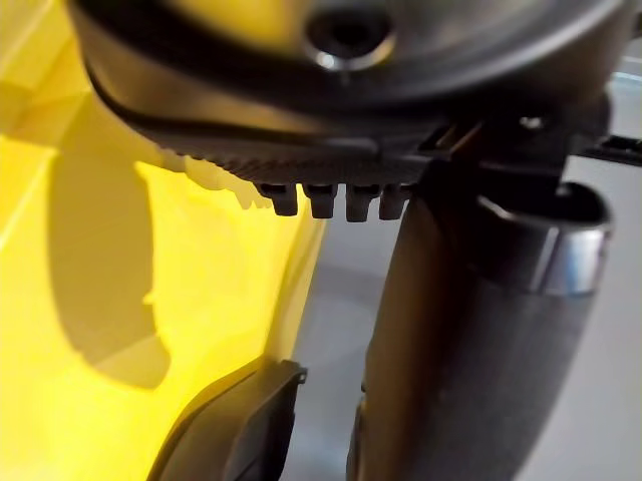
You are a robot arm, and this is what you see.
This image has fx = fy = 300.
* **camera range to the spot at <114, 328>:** 12 centimeters.
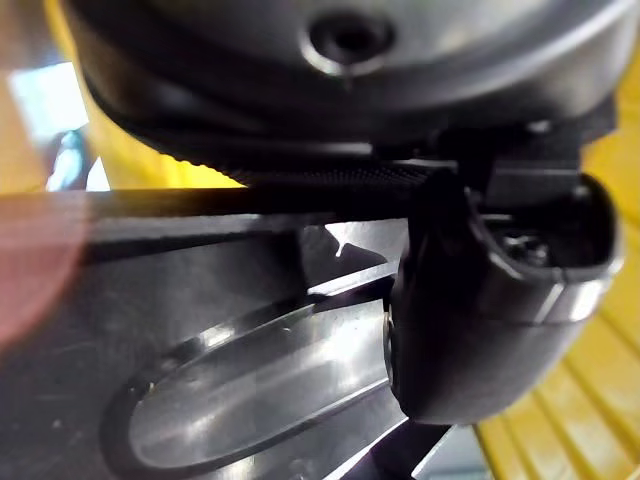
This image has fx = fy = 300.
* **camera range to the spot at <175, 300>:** 7 centimeters.
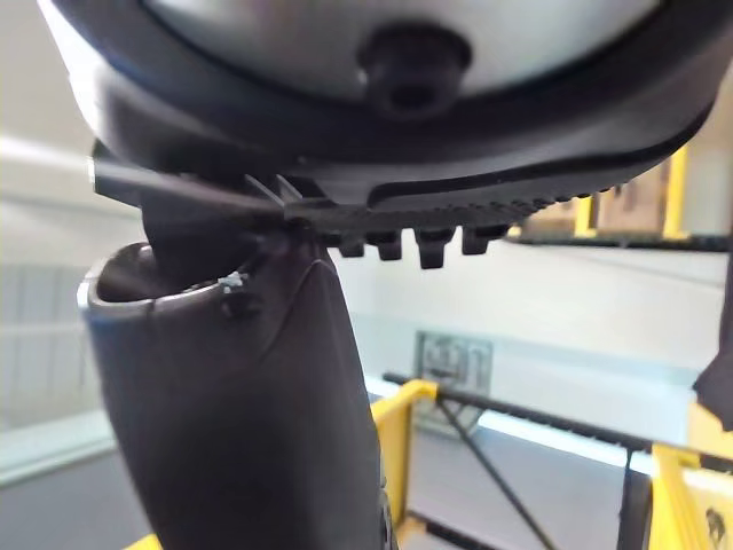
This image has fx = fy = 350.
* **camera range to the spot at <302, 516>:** 7 centimeters.
